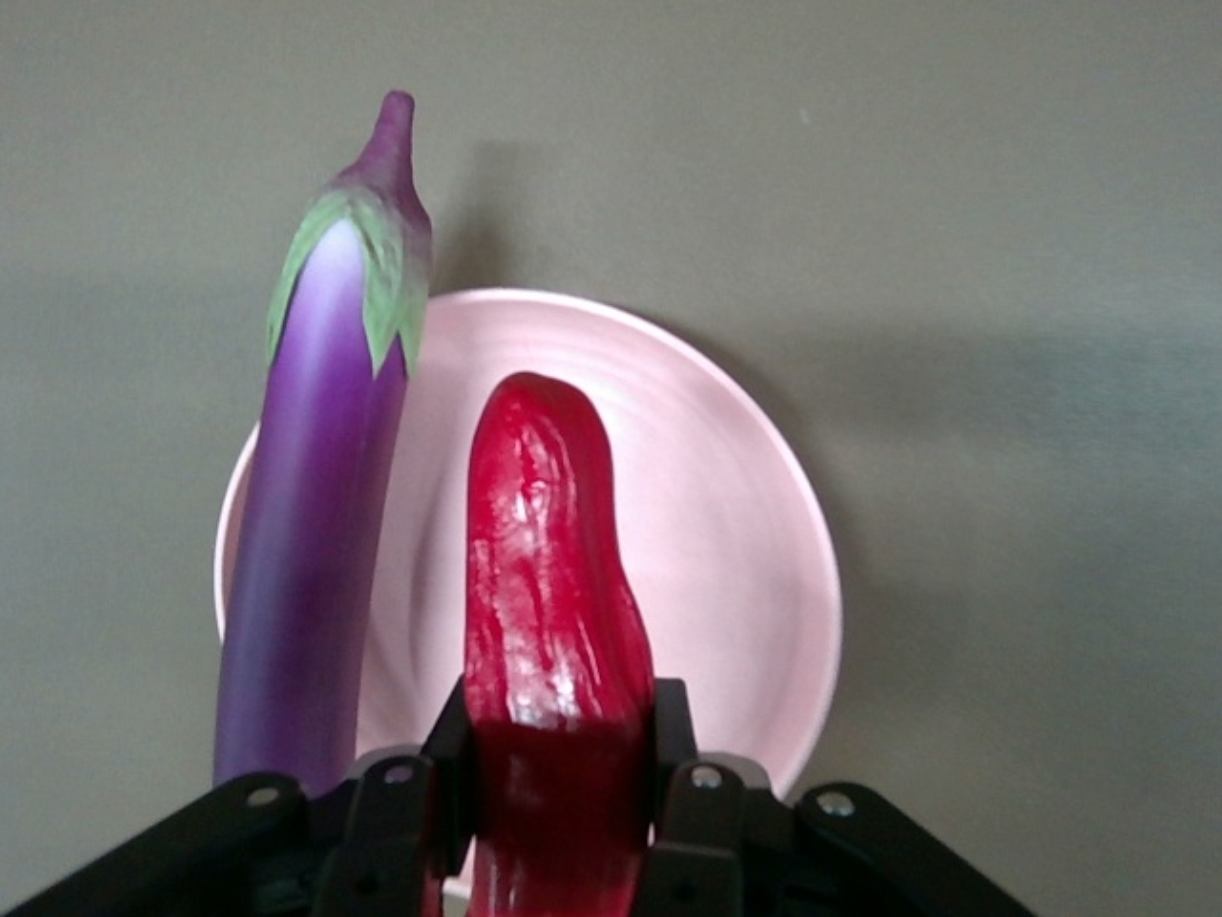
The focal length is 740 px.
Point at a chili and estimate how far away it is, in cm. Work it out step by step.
Position in the image: (552, 629)
Edges: (464, 644), (648, 644)
Size in pixels = 648 - 464 = 184 px
True size ~ 3.3 cm
Depth = focal length * true size / size in pixels = 740 * 3.3 / 184 = 13.3 cm
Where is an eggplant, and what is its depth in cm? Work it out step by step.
Position in the image: (316, 516)
Edges: (259, 430), (392, 452)
Size in pixels = sqrt((392 - 259)**2 + (452 - 430)**2) = 135 px
True size ~ 3.4 cm
Depth = focal length * true size / size in pixels = 740 * 3.4 / 135 = 18.6 cm
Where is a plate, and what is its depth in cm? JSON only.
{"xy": [745, 553], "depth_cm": 23.3}
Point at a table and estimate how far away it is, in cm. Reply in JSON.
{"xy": [955, 190], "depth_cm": 21.8}
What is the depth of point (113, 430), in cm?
26.6
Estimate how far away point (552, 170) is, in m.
0.232
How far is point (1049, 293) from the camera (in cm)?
21.9
